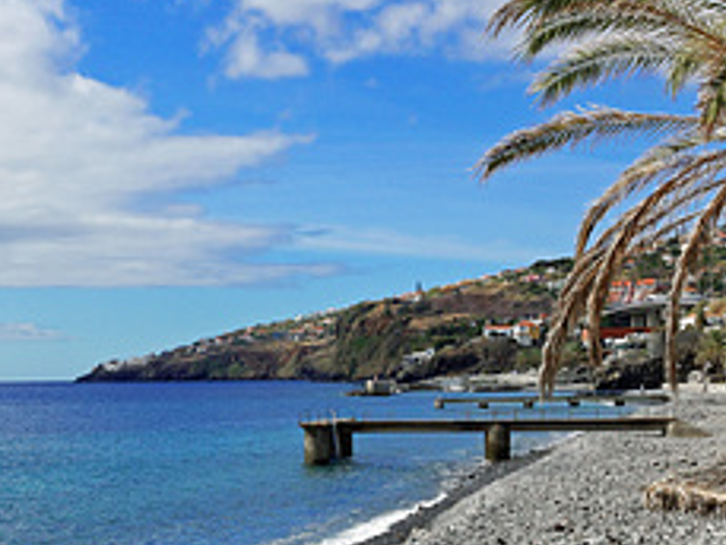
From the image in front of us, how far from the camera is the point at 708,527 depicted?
26.5m

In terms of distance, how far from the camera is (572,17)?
424 inches

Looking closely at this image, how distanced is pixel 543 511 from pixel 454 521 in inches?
93.6

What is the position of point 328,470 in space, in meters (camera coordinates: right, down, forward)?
(-1.78, 9.06, 55.87)

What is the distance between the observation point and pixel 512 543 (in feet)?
89.1

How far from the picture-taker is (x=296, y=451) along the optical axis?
6856 centimetres

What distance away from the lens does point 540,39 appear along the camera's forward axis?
1099cm

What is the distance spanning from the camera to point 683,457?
5085cm

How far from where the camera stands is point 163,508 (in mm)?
41527

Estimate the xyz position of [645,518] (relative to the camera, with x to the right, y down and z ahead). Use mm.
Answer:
(6256, 5660, 29731)

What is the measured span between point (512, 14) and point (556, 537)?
60.6 feet

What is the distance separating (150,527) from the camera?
36413 mm

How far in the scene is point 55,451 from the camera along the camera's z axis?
73.5m

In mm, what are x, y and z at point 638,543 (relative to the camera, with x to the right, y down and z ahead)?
(5137, 5249, 24974)
